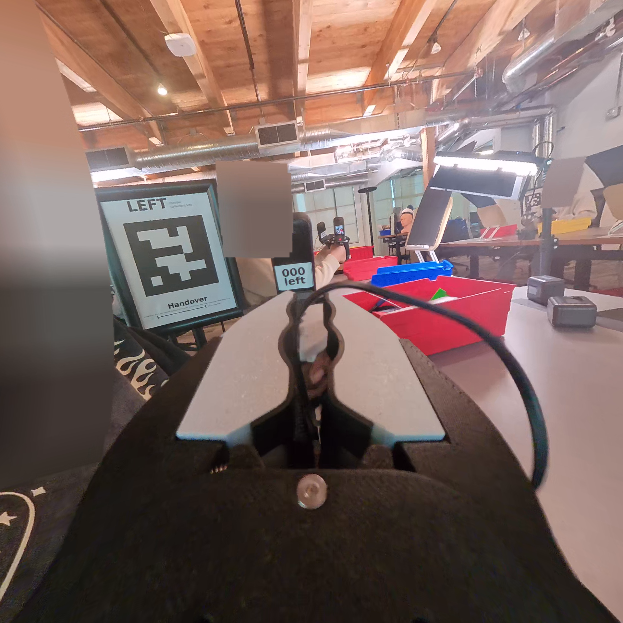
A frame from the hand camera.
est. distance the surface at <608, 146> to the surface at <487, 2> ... 2.57 metres
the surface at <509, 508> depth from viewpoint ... 0.05 metres
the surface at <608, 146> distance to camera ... 3.70 metres
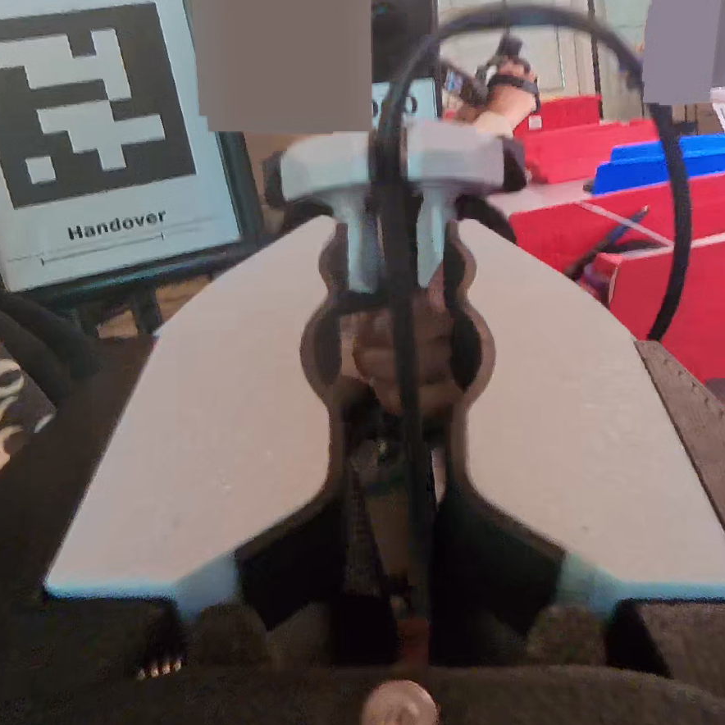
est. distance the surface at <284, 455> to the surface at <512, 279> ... 0.05 metres
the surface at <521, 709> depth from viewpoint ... 0.05 metres
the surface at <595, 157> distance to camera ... 1.37 metres
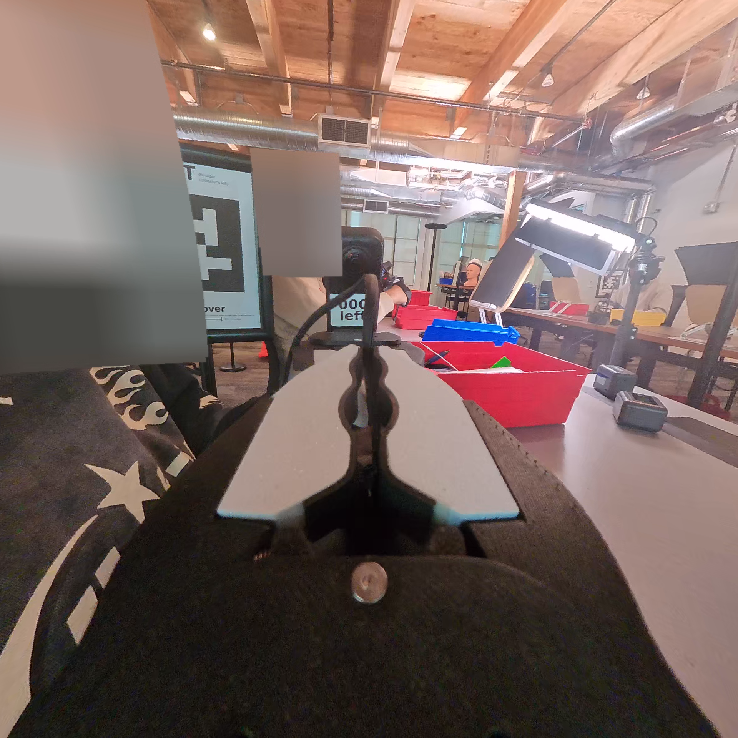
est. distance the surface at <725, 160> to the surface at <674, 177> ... 0.55 metres
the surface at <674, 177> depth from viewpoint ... 4.30 metres
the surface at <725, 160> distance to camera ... 3.77 metres
